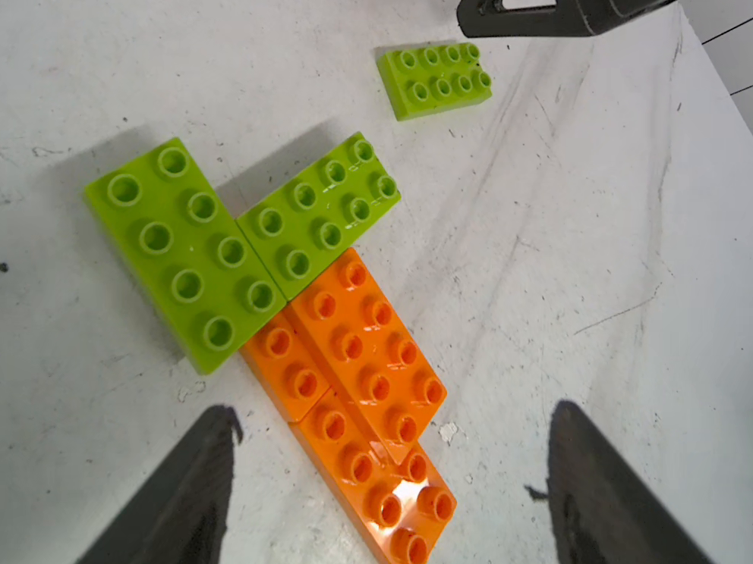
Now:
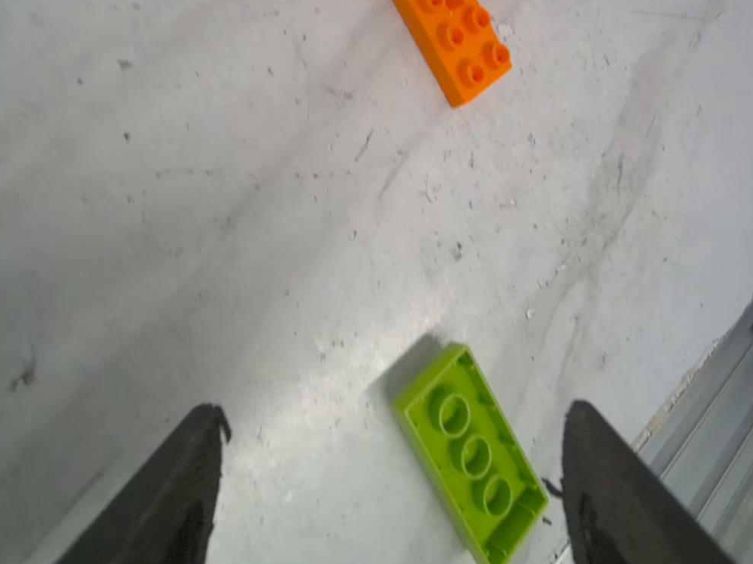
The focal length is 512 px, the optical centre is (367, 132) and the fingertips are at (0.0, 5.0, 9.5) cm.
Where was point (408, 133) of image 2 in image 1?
out of view
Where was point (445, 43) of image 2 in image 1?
[377, 518]
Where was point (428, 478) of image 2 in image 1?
out of view
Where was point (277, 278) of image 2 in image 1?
out of view
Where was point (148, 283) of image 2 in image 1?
out of view
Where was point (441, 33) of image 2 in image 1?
[371, 505]
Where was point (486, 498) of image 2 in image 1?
out of view
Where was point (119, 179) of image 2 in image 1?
out of view
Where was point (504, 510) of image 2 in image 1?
out of view
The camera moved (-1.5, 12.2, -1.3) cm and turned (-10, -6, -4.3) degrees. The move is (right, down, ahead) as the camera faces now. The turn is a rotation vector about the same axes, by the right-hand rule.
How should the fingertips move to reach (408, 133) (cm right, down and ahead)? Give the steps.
Match in image 1: out of view, so can't triangulate
Estimated depth ≈ 19.8 cm
Right of the camera = (x − centre x) × depth ÷ focal length = (408 − 367) × 19.8 ÷ 512 = 1.6 cm
Down from the camera = (y − centre y) × depth ÷ focal length = (133 − 132) × 19.8 ÷ 512 = 0.0 cm
Offset = (right, down, depth) − fingertips = (1.6, 0.0, 19.8) − (0.0, 5.0, 9.5) = (1.6, -5.0, 10.3) cm
Would closing now pinch that exact spot? no
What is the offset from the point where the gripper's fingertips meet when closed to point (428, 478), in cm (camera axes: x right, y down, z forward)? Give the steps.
Match in image 1: out of view, so can't triangulate
Estimated depth ≈ 18.0 cm
Right of the camera ≈ 2.1 cm
Down from the camera ≈ 11.4 cm
Offset = (right, down, depth) − fingertips = (2.1, 11.4, 18.0) − (0.0, 5.0, 9.5) = (2.1, 6.4, 8.5) cm
Would closing now pinch that exact spot? no
